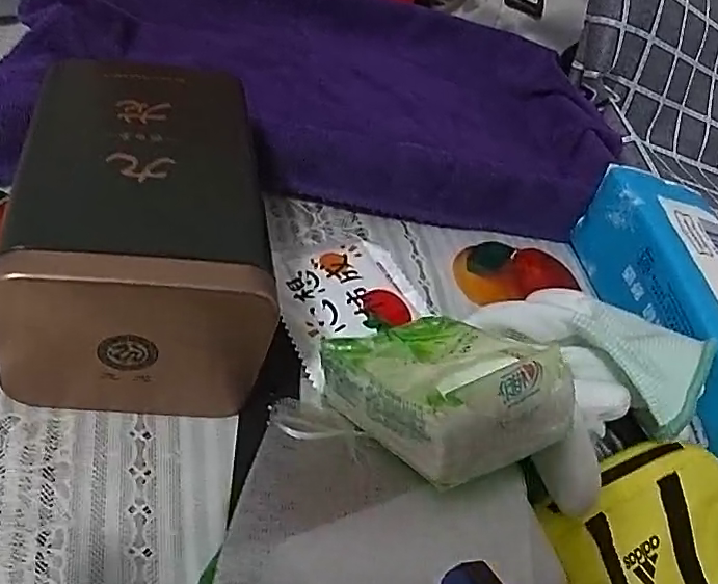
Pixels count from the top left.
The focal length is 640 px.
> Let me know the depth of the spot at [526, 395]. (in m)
0.179
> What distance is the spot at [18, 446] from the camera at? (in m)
0.173
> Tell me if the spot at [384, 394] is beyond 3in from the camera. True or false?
true
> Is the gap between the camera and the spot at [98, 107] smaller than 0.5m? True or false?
true
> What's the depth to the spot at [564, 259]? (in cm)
34.5
